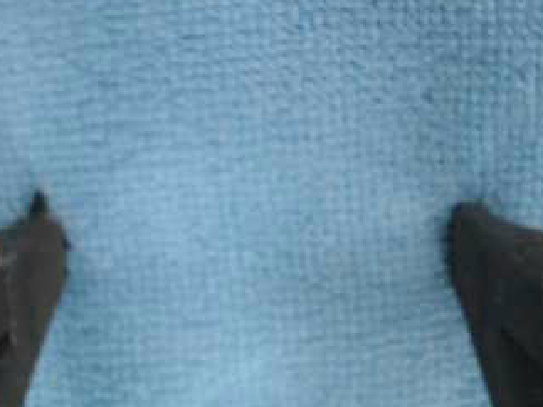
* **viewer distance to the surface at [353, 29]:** 15.5 centimetres
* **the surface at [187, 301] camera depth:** 16.5 centimetres
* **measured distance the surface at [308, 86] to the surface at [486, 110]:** 2.7 centimetres
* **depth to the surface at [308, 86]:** 15.7 centimetres
